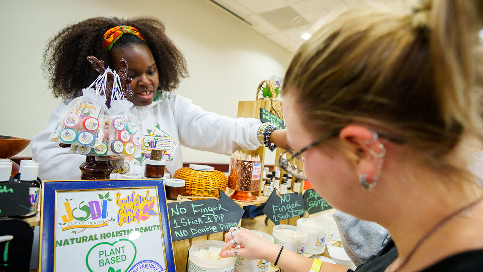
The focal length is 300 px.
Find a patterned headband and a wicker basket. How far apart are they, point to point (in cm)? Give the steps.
Patterned headband: at (117, 34), depth: about 101.9 cm
Wicker basket: at (202, 182), depth: about 78.8 cm
Difference in the image plane: about 56.8 cm
Depth difference = 101.9 - 78.8 = 23.1 cm
Straight-line distance = sqrt(difference in the image plane^2 + depth difference^2) = sqrt(56.8^2 + 23.1^2) = 61.3 cm
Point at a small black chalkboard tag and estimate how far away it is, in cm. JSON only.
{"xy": [202, 217], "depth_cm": 73.7}
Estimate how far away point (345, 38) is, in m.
0.382
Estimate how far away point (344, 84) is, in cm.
38.1
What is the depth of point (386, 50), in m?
0.360
